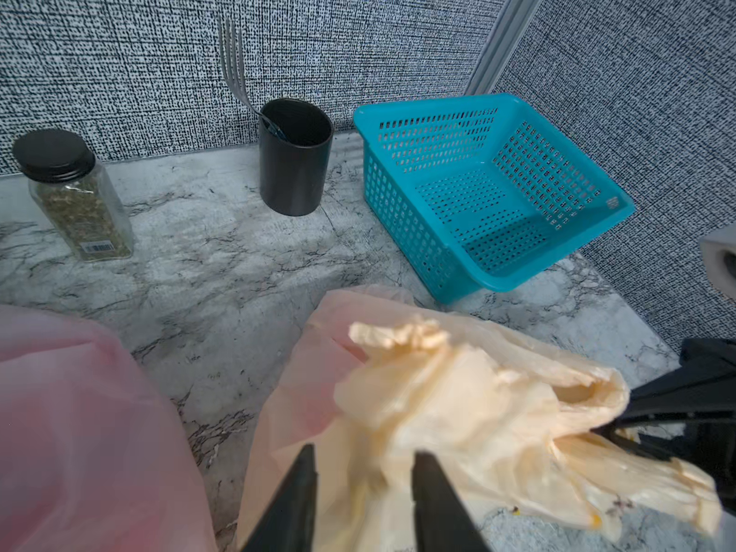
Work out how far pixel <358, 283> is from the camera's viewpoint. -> 35.8 centimetres
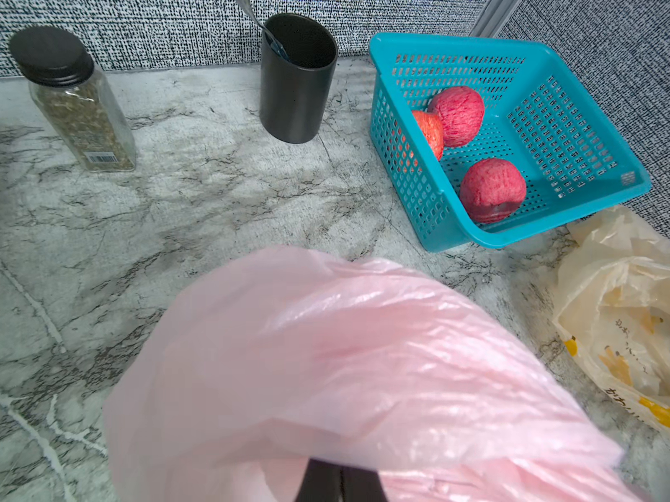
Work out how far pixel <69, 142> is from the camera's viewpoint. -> 23.7 centimetres
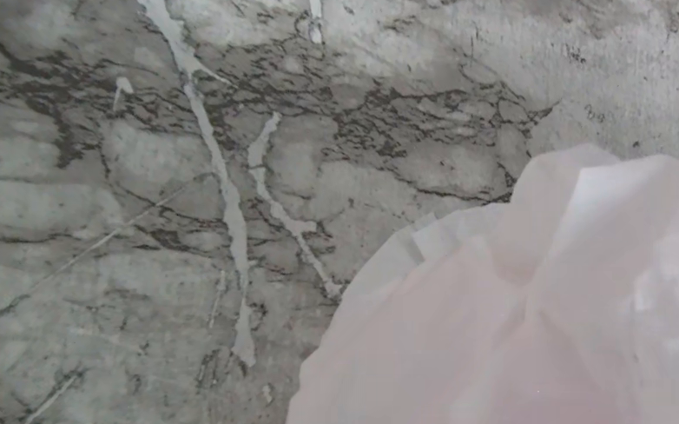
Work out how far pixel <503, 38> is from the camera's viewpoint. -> 23.1 centimetres
